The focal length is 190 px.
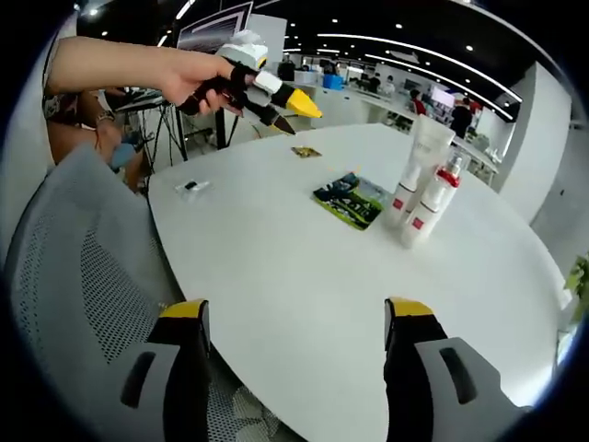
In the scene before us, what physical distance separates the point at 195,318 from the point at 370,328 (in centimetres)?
17.9

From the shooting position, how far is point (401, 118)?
2.868 m

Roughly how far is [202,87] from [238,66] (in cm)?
6.2

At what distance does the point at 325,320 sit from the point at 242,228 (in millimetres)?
166

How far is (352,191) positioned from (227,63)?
0.307 meters

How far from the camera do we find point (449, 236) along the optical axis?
0.303 m

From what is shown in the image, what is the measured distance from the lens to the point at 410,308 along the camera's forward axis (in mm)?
87

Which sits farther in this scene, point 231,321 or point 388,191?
point 388,191

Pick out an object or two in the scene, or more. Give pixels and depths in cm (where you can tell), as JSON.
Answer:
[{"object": "grey mesh chair", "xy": [64, 285]}, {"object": "round white table", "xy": [304, 276], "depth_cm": 22.3}, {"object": "small gold sachet", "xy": [306, 152], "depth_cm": 48.6}, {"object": "tall white tube", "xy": [421, 152], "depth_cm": 23.1}, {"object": "dark green-and-blue product sachet", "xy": [350, 200], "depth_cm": 34.1}]

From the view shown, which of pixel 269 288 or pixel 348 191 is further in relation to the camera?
pixel 348 191

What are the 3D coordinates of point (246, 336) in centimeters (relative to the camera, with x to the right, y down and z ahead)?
(-4.9, 11.8, 16.3)

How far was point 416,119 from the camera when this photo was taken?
6.426ft

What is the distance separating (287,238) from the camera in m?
0.265

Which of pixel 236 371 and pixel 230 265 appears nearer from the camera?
pixel 236 371

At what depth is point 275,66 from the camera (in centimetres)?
293.3

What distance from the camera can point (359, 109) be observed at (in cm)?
235.1

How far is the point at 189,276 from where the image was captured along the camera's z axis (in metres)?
0.201

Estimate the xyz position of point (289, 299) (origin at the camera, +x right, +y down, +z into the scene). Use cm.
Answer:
(-0.7, 8.9, 19.9)
